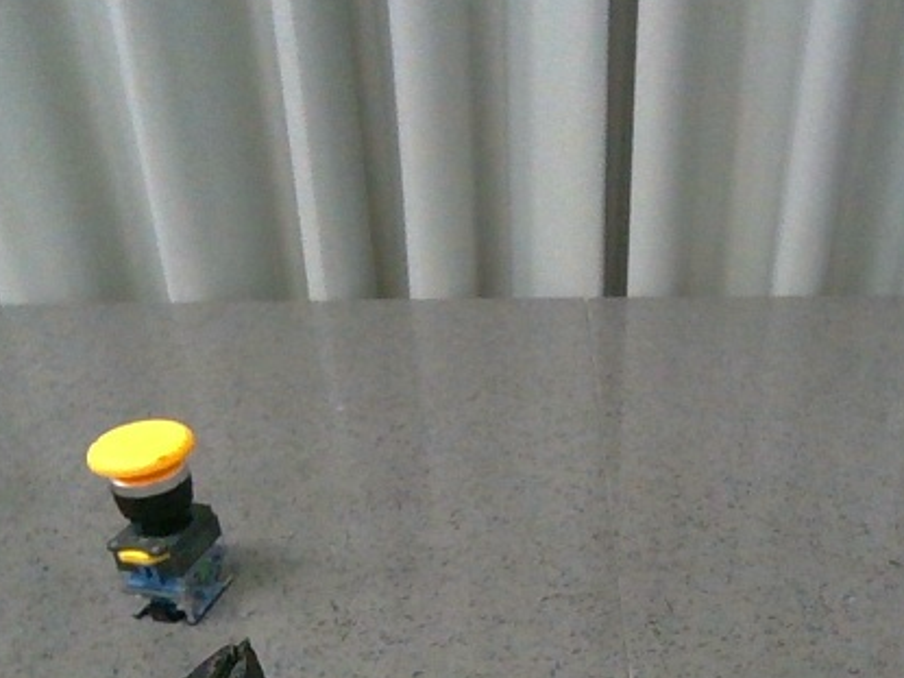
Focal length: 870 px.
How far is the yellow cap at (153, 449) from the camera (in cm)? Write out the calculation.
Actual size ≈ 3.8 cm
Opposite edges: (87, 457), (193, 445)
Size in pixels = √((193 - 87)² + (457 - 445)²) = 107 px
Depth = focal length × actual size / size in pixels = 870 × 3.8 / 107 = 30.9 cm
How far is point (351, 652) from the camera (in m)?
0.340
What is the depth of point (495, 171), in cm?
69.1
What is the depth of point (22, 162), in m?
0.680
